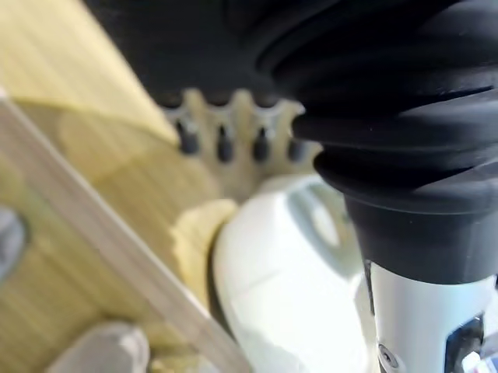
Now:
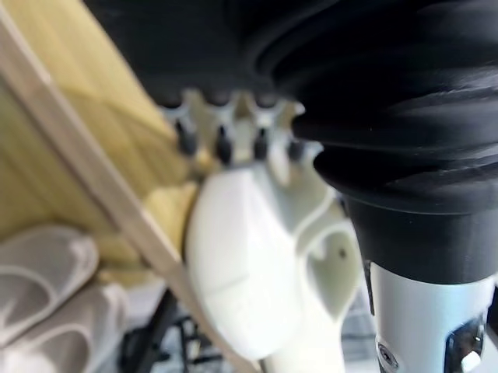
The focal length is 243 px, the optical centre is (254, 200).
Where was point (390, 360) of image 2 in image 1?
on the gripper
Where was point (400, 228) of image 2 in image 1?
on the gripper
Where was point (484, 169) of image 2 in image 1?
on the gripper
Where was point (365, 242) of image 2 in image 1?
on the gripper
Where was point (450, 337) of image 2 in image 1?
on the gripper
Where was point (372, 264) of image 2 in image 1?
on the gripper
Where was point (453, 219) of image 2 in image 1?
on the gripper
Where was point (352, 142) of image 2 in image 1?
on the gripper
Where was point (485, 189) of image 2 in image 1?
on the gripper
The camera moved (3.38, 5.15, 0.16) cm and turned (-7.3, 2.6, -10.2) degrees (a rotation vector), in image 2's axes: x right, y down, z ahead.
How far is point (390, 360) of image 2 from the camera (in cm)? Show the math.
In image 1: it moves with the camera, so can't triangulate
Depth ≈ 12.0 cm
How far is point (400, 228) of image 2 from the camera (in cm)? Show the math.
In image 1: it moves with the camera, so can't triangulate
Depth ≈ 8.2 cm
